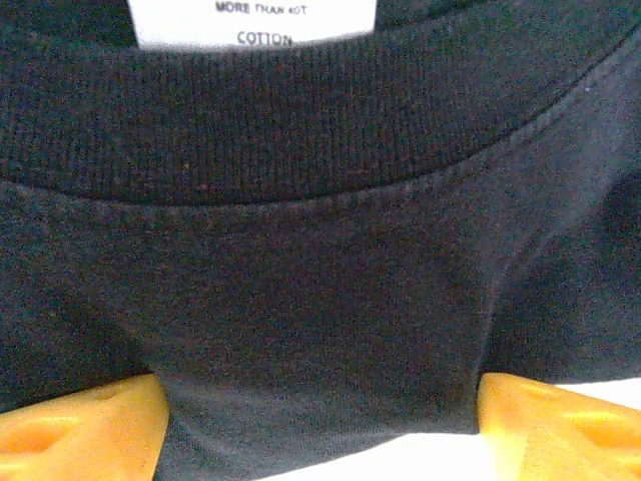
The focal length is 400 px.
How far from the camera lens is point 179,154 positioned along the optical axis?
0.204 ft

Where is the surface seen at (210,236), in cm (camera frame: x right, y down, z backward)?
(-1.8, -0.1, -6.5)

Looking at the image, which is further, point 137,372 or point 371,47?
point 137,372

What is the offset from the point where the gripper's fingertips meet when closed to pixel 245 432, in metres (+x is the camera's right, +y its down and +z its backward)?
(-0.019, 0.010, -0.002)

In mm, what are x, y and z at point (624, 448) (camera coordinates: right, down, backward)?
(48, 32, -61)

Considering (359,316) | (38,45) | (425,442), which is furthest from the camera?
(425,442)

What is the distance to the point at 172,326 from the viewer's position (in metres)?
0.076

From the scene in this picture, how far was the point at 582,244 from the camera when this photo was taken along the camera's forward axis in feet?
0.302

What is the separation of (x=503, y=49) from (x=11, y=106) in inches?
3.08

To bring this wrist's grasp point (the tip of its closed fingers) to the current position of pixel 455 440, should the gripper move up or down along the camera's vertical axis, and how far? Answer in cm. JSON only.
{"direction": "down", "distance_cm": 2.9}

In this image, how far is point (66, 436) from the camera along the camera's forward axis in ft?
0.208

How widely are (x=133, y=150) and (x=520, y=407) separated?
8.3 centimetres

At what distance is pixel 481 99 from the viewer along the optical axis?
0.221 ft

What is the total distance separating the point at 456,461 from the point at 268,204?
116 mm

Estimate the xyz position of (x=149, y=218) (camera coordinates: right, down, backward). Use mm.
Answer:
(-27, -4, -62)

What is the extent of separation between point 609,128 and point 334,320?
0.223 feet

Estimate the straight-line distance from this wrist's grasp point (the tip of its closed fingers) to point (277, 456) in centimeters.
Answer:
2.4

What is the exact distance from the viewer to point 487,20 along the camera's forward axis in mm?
65

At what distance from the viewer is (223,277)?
7.0 cm

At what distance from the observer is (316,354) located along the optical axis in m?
0.083

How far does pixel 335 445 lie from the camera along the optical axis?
103 mm

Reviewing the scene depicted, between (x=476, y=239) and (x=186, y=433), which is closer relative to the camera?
(x=476, y=239)

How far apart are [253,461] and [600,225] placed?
10.4 centimetres

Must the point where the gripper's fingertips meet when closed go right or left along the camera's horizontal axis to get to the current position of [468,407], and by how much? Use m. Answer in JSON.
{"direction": "right", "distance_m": 0.035}

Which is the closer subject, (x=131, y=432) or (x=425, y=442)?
(x=131, y=432)

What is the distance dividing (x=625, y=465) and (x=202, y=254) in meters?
0.071

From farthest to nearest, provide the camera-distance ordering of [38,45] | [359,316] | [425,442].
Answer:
[425,442] > [359,316] > [38,45]
